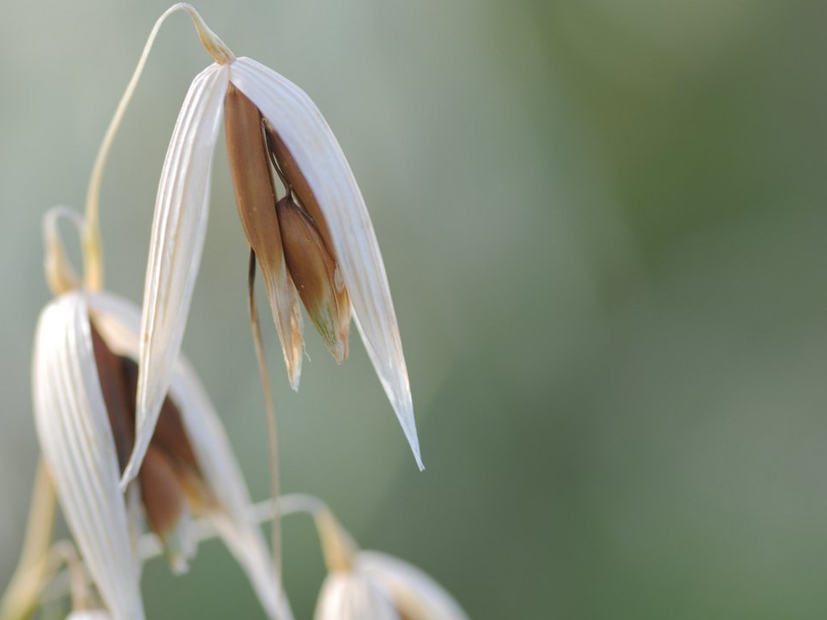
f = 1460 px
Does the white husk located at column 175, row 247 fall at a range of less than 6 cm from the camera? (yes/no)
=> no
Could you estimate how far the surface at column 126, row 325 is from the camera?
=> 9.4 cm
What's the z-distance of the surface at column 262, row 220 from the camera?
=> 8.3 cm
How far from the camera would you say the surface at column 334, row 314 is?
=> 8.4 cm
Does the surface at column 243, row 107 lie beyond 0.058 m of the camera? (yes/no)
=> yes
